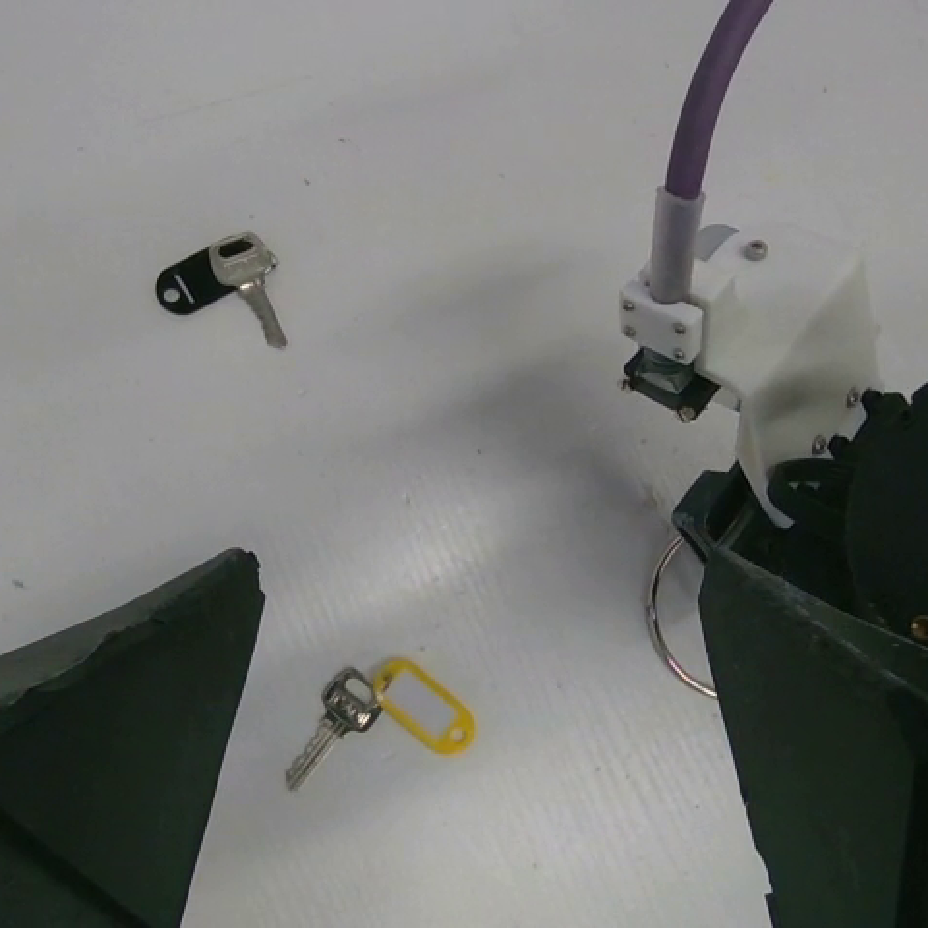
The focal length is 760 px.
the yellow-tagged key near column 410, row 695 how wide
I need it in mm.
22 mm
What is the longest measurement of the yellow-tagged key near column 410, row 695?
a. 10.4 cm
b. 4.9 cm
b. 4.9 cm
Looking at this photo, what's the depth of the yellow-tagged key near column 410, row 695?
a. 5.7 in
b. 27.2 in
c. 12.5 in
c. 12.5 in
